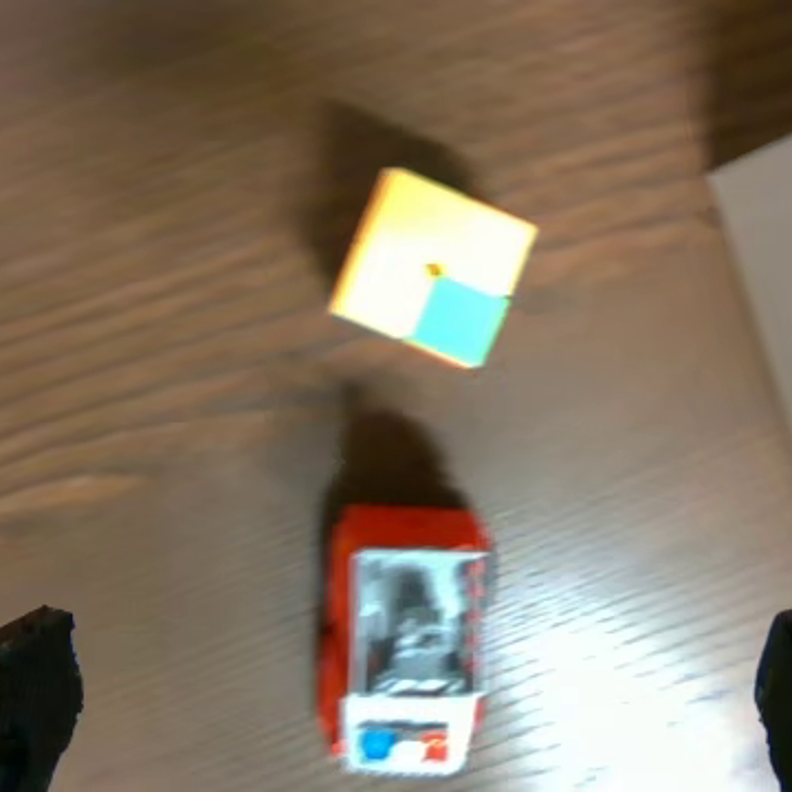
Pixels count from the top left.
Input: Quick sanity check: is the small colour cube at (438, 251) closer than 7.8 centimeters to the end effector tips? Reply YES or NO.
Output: NO
